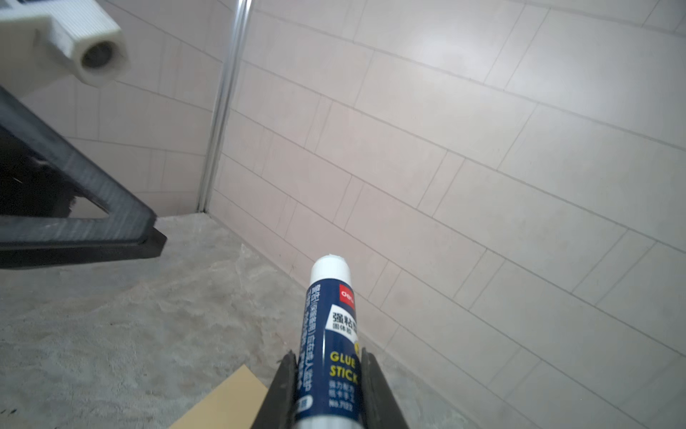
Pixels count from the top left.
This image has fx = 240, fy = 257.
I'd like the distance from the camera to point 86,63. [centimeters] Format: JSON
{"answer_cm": 14.1}
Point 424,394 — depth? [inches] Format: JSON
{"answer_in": 21.4}
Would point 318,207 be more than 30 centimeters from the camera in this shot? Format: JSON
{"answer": true}
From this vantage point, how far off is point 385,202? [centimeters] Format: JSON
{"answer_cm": 58.5}
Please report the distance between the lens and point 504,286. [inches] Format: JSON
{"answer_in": 19.4}
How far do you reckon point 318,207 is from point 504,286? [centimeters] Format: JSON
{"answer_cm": 46.2}
